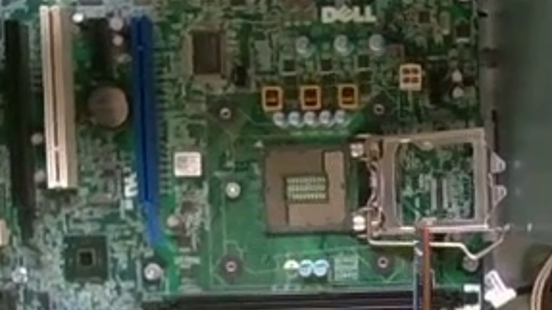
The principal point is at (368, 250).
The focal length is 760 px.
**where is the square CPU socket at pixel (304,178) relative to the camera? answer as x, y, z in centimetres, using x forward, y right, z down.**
(37.5, -3.2, -3.5)

